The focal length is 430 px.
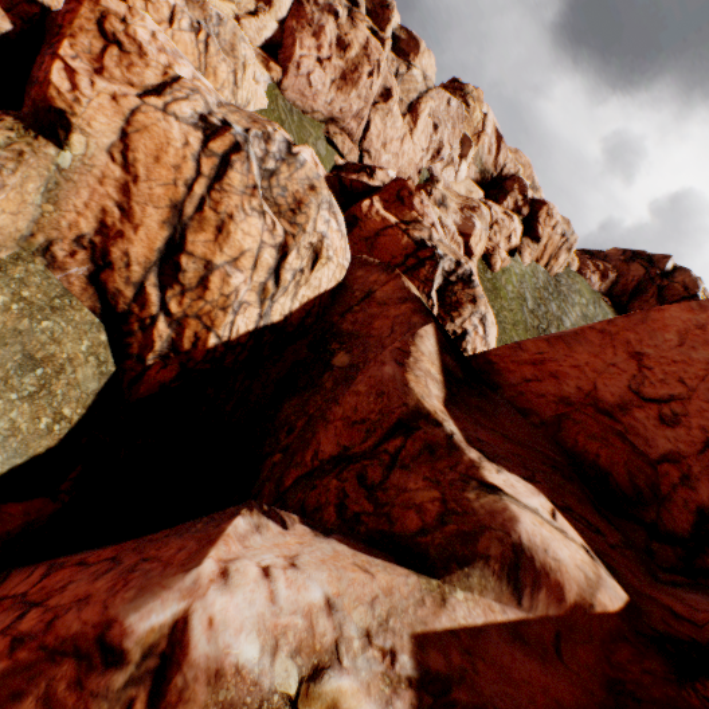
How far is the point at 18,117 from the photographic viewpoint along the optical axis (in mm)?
11693

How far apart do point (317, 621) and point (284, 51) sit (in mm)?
27553

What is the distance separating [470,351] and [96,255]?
17170 millimetres

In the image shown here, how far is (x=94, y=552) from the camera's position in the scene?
865cm

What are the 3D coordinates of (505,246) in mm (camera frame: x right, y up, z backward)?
(15712, 11179, -43921)

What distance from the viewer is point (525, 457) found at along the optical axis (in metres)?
12.4

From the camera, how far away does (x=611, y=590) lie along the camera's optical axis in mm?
8810

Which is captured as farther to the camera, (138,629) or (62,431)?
(62,431)

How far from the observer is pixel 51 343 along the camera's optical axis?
11541 mm

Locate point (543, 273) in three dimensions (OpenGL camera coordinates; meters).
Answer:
(22.22, 9.53, -49.69)

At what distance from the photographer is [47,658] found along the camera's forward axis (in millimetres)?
5206

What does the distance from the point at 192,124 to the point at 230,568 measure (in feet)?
42.0

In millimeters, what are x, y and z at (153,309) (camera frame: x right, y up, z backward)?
(-6004, 1356, -13083)

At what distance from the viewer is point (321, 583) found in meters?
6.59

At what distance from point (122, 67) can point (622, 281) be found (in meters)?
64.8

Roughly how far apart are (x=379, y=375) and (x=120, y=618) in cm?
900

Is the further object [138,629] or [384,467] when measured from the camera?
[384,467]

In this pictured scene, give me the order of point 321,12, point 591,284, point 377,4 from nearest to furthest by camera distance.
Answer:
point 321,12 → point 377,4 → point 591,284

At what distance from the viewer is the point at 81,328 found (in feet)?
40.3

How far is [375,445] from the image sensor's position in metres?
11.7

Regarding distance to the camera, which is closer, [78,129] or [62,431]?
[62,431]

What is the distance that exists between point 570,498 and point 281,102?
23.7m

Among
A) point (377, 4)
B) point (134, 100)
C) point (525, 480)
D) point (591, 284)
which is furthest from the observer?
point (591, 284)
